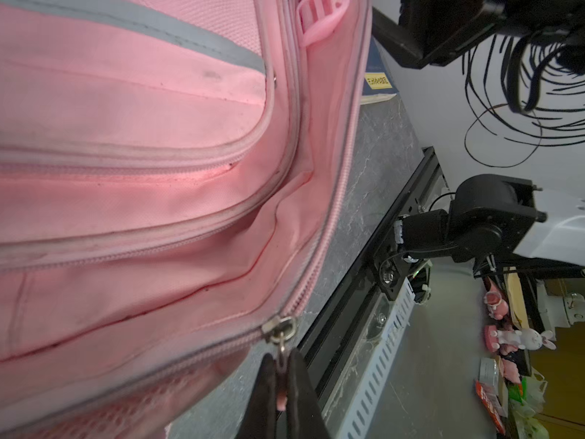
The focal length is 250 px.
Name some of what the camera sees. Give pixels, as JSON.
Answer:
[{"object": "metal slider", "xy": [278, 327]}]

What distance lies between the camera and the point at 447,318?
458 millimetres

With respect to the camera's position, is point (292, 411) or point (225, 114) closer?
point (292, 411)

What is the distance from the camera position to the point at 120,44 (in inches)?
3.98

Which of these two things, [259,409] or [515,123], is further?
[515,123]

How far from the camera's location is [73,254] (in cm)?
9.0

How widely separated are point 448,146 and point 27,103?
0.67 meters

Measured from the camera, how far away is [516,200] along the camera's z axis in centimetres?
27.3

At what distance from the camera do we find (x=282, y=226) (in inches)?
4.75

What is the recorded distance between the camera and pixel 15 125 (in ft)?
0.26

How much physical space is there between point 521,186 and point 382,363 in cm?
24.5

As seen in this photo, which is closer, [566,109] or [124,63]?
[124,63]

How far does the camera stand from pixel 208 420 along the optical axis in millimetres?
165

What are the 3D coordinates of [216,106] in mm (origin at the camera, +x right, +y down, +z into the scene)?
(-41, -56, 131)

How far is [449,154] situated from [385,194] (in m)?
0.29

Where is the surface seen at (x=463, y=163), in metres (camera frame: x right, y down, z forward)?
(0.384, -0.117, 0.571)

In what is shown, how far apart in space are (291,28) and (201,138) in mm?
94

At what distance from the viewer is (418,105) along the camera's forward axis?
0.57m
